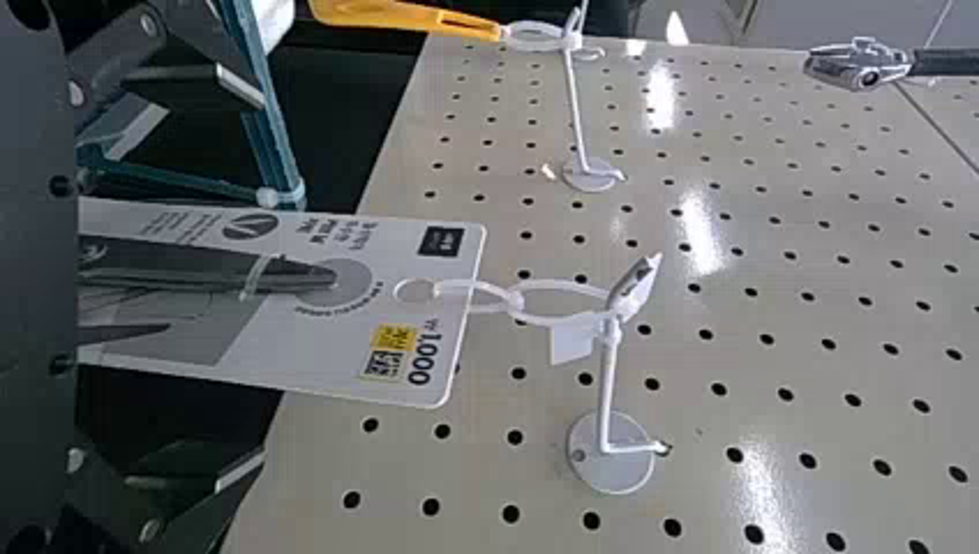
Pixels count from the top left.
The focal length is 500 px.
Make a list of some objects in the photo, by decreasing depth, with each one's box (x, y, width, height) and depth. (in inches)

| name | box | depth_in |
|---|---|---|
| white metal hook stand | [561, 0, 65, 192] | 12.2 |
| white plastic ring tag | [501, 21, 83, 32] | 9.8 |
| white metal hook stand | [566, 259, 106, 235] | 7.4 |
| white plastic ring tag | [434, 279, 185, 86] | 5.6 |
| white packaged tool card | [79, 199, 406, 210] | 5.1 |

